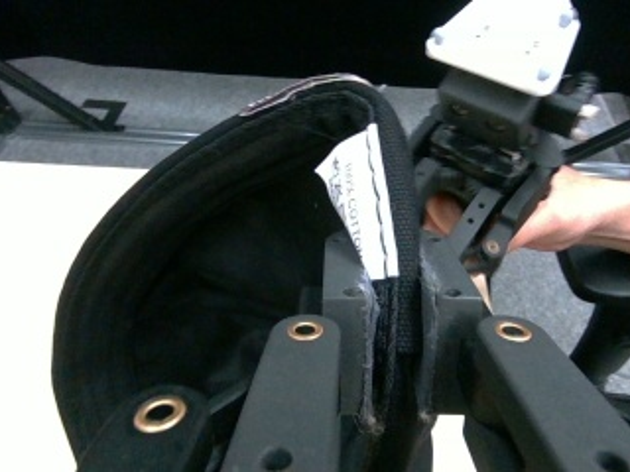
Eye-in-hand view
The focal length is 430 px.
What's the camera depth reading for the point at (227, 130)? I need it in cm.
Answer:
12.4
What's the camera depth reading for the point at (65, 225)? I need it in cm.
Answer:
37.5
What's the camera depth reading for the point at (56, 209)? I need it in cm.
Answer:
38.5
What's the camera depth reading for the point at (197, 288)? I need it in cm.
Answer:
17.3
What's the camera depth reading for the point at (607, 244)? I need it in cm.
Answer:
30.5
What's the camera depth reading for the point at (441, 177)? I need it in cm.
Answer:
22.5
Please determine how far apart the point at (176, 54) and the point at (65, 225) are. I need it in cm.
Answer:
102.9
